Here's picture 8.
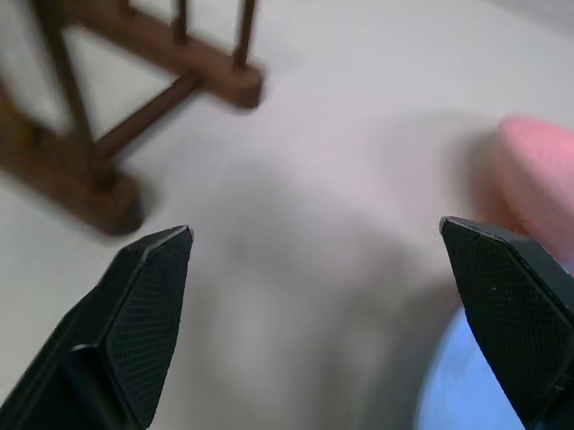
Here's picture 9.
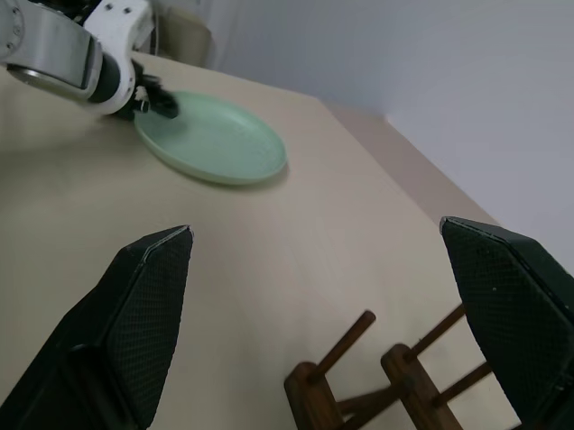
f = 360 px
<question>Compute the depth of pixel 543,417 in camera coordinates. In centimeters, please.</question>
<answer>Somewhere near 6.4 centimetres.</answer>
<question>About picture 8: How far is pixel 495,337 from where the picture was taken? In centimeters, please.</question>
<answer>Pixel 495,337 sits about 7.6 centimetres away.</answer>
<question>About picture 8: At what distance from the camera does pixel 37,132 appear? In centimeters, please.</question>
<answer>That's 14.3 centimetres.</answer>
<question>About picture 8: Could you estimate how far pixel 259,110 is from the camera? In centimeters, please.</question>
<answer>It's 20.7 centimetres away.</answer>
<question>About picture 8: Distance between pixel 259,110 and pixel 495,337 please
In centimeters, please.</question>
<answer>I get 16.9 centimetres.</answer>
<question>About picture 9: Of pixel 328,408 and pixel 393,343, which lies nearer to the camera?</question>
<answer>The nearer one is pixel 328,408.</answer>
